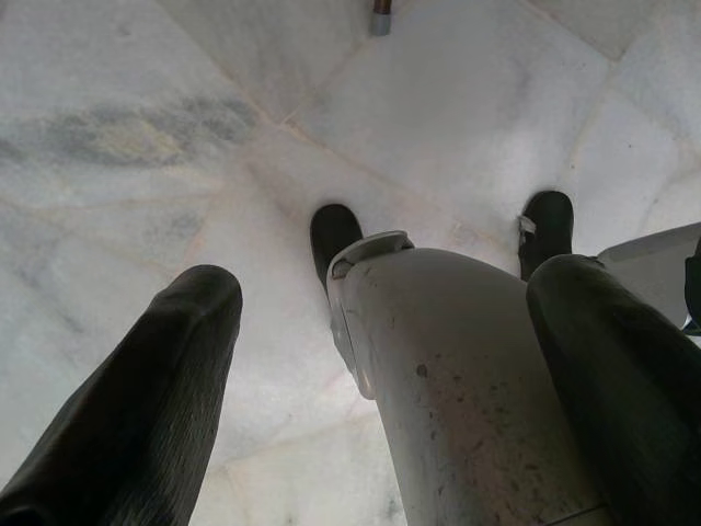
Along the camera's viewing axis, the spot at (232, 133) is 52 centimetres out.
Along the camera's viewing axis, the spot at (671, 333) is 7 centimetres out.
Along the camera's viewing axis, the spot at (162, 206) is 53 centimetres out.
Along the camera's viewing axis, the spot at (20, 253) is 53 centimetres out.
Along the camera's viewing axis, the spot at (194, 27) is 49 centimetres out.
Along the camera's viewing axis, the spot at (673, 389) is 6 centimetres out.
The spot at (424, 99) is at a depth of 53 centimetres.
